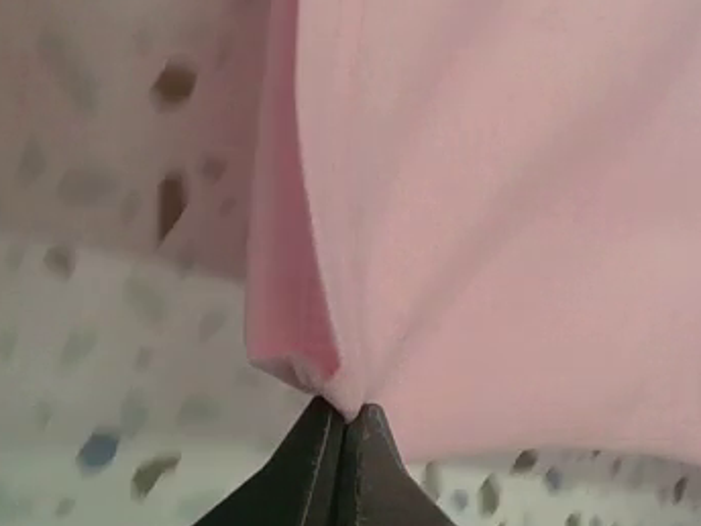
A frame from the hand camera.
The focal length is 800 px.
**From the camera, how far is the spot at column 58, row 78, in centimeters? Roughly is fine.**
Around 28 cm.

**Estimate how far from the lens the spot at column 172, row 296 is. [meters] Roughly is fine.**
It's 0.30 m away.

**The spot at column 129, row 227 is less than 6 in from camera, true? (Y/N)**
N.

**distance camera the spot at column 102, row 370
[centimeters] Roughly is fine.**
The depth is 28 cm.

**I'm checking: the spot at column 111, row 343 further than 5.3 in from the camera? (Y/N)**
Y.

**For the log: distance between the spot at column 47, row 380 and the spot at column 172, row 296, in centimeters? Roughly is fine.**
Around 5 cm.

